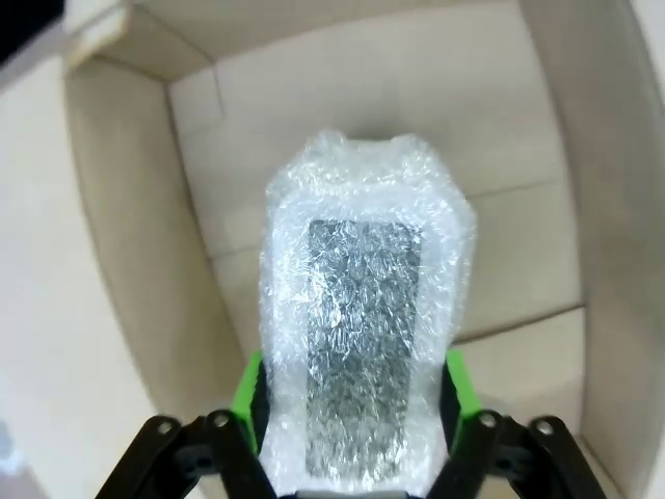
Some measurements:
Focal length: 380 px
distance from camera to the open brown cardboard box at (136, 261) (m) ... 0.164
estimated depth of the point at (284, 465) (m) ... 0.133
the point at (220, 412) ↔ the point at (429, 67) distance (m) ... 0.212
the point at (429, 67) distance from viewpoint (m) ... 0.203
